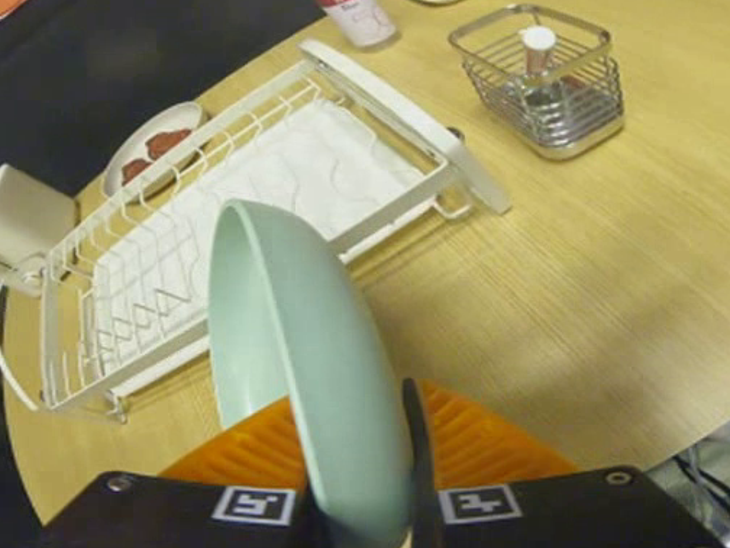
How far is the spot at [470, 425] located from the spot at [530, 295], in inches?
Close to 6.8 inches.
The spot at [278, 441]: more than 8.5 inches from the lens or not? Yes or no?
no
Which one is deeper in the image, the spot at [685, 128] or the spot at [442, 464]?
The spot at [685, 128], I'd say.
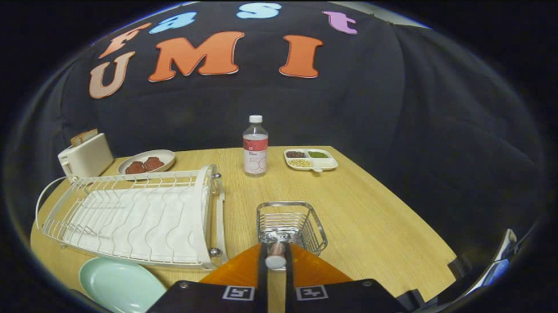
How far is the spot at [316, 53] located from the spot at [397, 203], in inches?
Close to 27.2 inches.
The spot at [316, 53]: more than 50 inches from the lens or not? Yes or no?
no
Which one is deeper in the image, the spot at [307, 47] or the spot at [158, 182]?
The spot at [307, 47], I'd say.
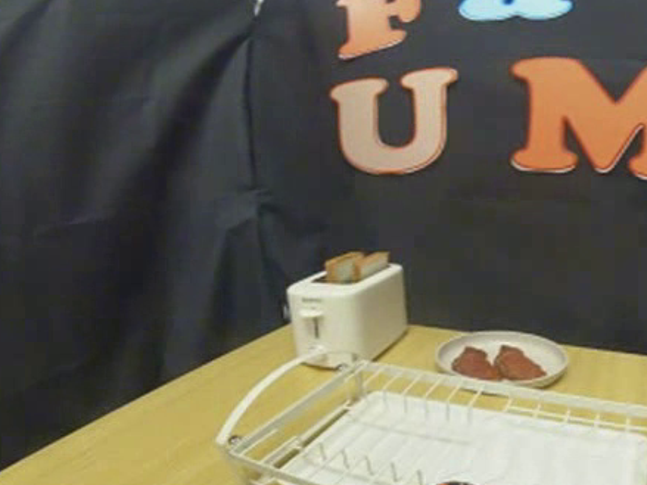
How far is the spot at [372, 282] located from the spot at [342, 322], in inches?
Close to 3.5 inches.
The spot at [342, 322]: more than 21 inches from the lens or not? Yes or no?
yes
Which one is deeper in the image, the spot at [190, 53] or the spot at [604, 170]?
The spot at [190, 53], I'd say.
